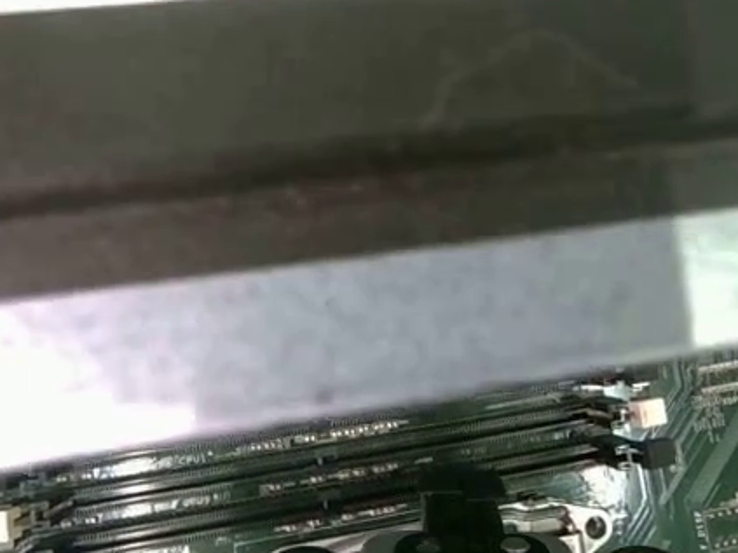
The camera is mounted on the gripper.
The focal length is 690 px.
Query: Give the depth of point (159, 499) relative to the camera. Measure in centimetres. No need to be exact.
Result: 17 cm
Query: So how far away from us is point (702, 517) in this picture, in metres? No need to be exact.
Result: 0.18 m
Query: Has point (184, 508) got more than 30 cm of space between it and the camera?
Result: No
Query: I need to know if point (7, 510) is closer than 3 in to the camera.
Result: No
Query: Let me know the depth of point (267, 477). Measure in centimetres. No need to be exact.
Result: 18 cm
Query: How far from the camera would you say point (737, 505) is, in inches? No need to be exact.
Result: 7 in
